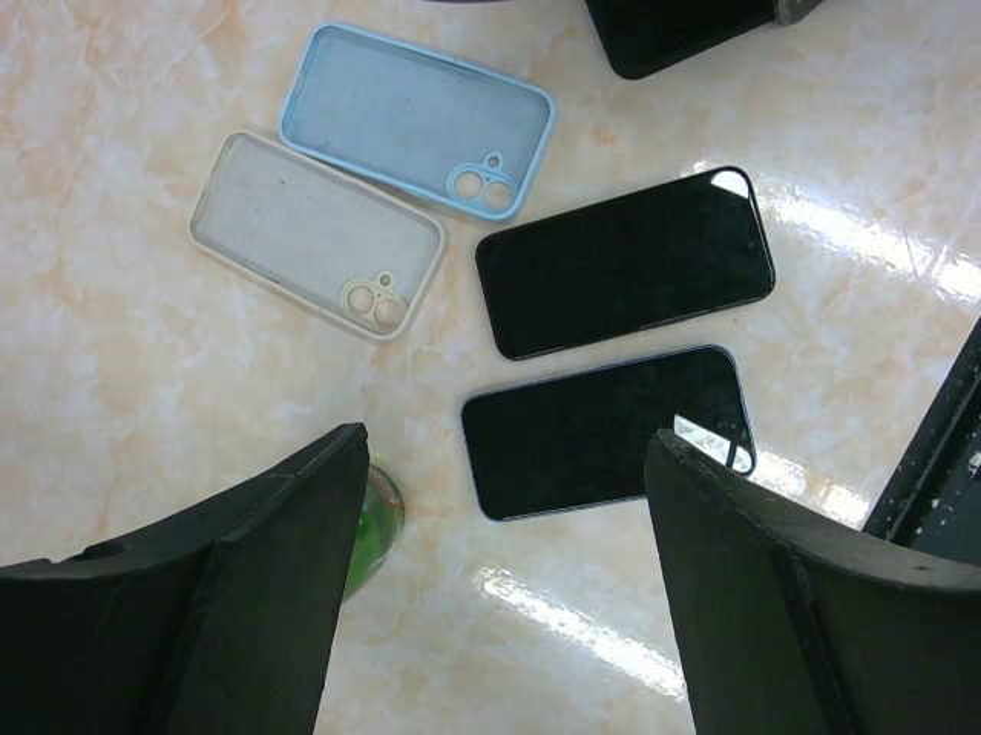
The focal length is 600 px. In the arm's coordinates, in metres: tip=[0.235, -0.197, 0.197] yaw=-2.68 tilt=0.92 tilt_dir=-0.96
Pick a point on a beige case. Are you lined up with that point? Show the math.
Beige case: pixel (314, 230)
Going straight down, the gripper lands at: (568, 415)
Offset right in the image ≈ -0.146 m
Offset up in the image ≈ 0.107 m
Image right, in the arm's axes = (cos(yaw), sin(yaw)) = (cos(-2.68), sin(-2.68)) = (-0.895, -0.445)
Image up, in the arm's axes = (-sin(yaw), cos(yaw)) = (0.445, -0.895)
Move = offset right · image right + offset up · image up = -0.146 · (-0.895, -0.445) + 0.107 · (0.445, -0.895) = (0.178, -0.031) m
Target = tip + move = (0.235, -0.197) + (0.178, -0.031) = (0.413, -0.228) m
Distance to move = √(0.178² + (-0.031)²) = 0.181 m
Lined up (within 0.02 m)? 0.181 ≥ 0.02, so no
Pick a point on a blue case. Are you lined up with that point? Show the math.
Blue case: pixel (414, 115)
Going straight down, the gripper lands at: (568, 415)
Offset right in the image ≈ -0.085 m
Offset up in the image ≈ 0.168 m
Image right, in the arm's axes = (cos(yaw), sin(yaw)) = (cos(-2.68), sin(-2.68)) = (-0.895, -0.445)
Image up, in the arm's axes = (-sin(yaw), cos(yaw)) = (0.445, -0.895)
Move = offset right · image right + offset up · image up = -0.085 · (-0.895, -0.445) + 0.168 · (0.445, -0.895) = (0.151, -0.113) m
Target = tip + move = (0.235, -0.197) + (0.151, -0.113) = (0.386, -0.310) m
Distance to move = √(0.151² + (-0.113)²) = 0.189 m
Lined up (within 0.02 m)? 0.189 ≥ 0.02, so no
